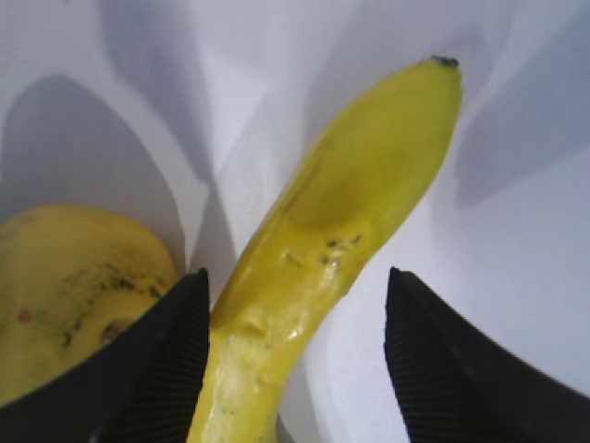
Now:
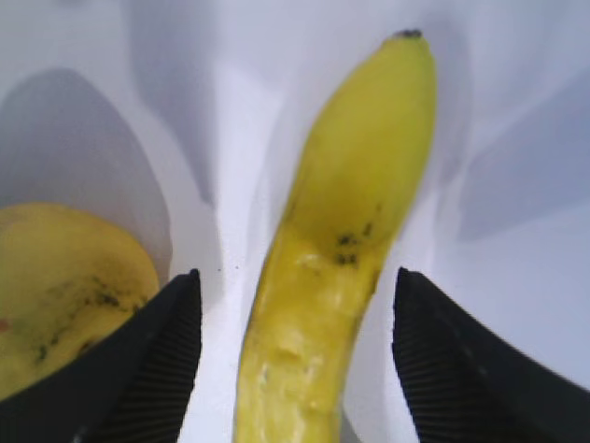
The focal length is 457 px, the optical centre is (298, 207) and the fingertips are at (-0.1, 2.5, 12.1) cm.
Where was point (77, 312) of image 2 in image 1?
[94, 298]
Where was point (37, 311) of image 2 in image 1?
[57, 300]
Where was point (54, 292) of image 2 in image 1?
[70, 282]
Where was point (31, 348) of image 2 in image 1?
[56, 334]
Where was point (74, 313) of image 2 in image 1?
[92, 299]
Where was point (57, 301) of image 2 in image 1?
[74, 289]
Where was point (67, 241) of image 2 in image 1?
[78, 235]
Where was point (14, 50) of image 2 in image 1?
[13, 65]
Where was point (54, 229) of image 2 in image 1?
[65, 225]
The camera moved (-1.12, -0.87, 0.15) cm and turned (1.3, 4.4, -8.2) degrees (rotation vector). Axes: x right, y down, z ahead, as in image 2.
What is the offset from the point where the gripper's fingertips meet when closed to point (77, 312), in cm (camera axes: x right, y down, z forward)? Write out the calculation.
In image 1: (94, 298)
Lens distortion: small
Corrected for the turn = (94, 298) rotated by (-1.3, -4.4, 8.2) degrees = (37, 279)
Parallax in x = 37 - 77 = -40 px
Pixels from centre = 37 - 298 = -261 px
Depth = (focal length * move right - pixels from centre * move ahead) / parallax = (457 * (-1.12) - (-261) * 0.15) / (-40) = (-511.84 - (-39.15)) / (-40) = -472.69 / (-40) = 11.8 cm
Right of the camera = (x - centre x) * depth / focal length = (77 - 298) * 11.8 / 457 = -5.7 cm
Down from the camera = (y - centre y) * depth / focal length = (312 - 207) * 11.8 / 457 = 2.7 cm
From the fingertips = (right, down, depth) - fingertips = (-5.7, 2.7, 11.8) - (-0.1, 2.5, 12.1) = (-5.6, 0.2, -0.3) cm
Would the fingertips close on that exact spot? no
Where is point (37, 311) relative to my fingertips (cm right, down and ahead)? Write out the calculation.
In image 1: (57, 300)
Lens distortion: small
Corrected for the turn = (57, 300) rotated by (-1.3, -4.4, 8.2) degrees = (-3, 276)
Parallax in x = -3 - 37 = -40 px
Pixels from centre = -3 - 298 = -301 px
Depth = (focal length * move right - pixels from centre * move ahead) / parallax = (457 * (-1.12) - (-301) * 0.15) / (-40) = (-511.84 - (-45.15)) / (-40) = -466.69 / (-40) = 11.7 cm
Right of the camera = (x - centre x) * depth / focal length = (37 - 298) * 11.7 / 457 = -6.7 cm
Down from the camera = (y - centre y) * depth / focal length = (311 - 207) * 11.7 / 457 = 2.7 cm
From the fingertips = (right, down, depth) - fingertips = (-6.7, 2.7, 11.7) - (-0.1, 2.5, 12.1) = (-6.6, 0.2, -0.4) cm
Would the fingertips close on that exact spot? no
